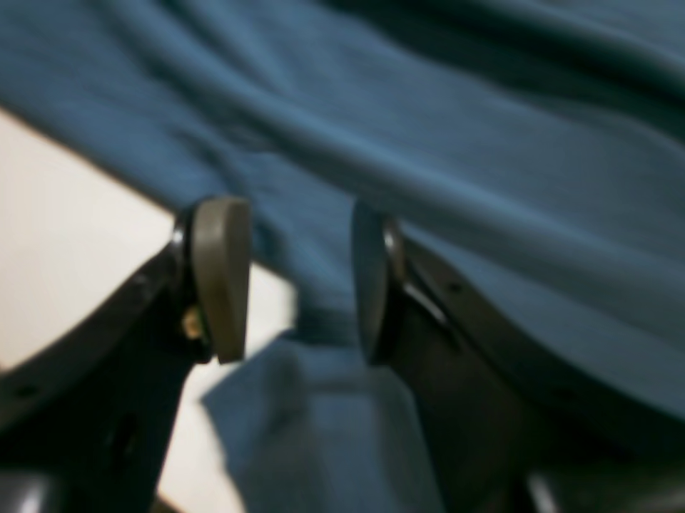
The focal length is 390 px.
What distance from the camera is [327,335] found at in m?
0.175

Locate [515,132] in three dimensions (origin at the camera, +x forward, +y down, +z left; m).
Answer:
(0.199, -0.060, -0.083)

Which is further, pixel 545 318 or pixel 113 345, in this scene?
pixel 545 318

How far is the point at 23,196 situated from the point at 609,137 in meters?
0.294

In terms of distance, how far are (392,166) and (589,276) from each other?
9.6 centimetres

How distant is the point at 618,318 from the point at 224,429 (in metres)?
0.175

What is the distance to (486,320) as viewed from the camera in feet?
0.240

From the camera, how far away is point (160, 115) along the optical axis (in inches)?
7.94

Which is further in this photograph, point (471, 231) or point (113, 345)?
point (471, 231)

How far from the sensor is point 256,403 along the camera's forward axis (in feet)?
0.551

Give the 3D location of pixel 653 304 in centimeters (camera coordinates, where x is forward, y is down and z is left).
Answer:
(17.6, 2.0, -12.8)

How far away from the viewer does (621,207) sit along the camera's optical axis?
0.618ft

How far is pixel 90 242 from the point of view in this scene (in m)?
0.188

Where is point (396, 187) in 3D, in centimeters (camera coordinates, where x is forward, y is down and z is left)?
(18.7, -3.2, -2.4)

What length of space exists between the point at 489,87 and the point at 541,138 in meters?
0.035

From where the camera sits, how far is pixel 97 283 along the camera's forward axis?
18.4 centimetres

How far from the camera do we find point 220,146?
0.648 ft

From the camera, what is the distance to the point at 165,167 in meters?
0.194

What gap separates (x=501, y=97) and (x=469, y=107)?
0.015 m

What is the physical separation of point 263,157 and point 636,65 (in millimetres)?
171
